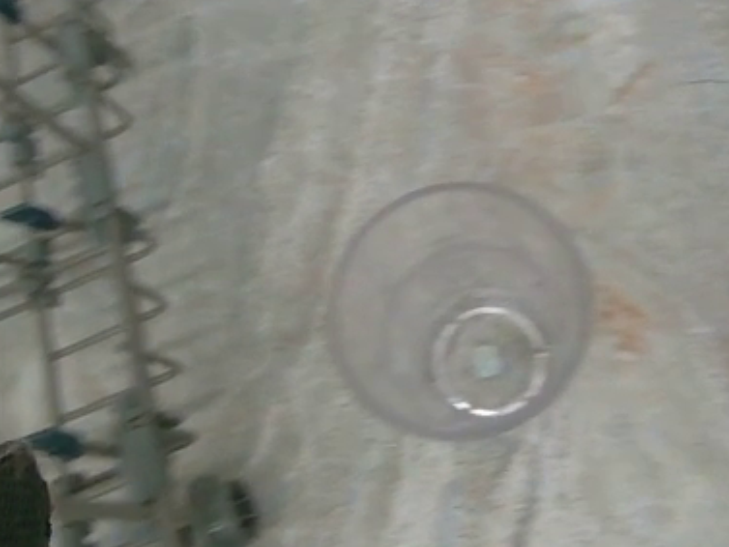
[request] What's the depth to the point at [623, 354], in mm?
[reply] Its depth is about 305 mm.
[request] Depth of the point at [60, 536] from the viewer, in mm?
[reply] About 328 mm from the camera.
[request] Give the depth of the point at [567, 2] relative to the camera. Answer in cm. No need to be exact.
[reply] Around 36 cm.
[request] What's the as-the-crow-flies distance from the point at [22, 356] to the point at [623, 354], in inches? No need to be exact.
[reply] That's roughly 11 in.
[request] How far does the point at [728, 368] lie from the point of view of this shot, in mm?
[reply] Somewhere near 292 mm.
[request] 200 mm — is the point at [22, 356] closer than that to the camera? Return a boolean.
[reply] false
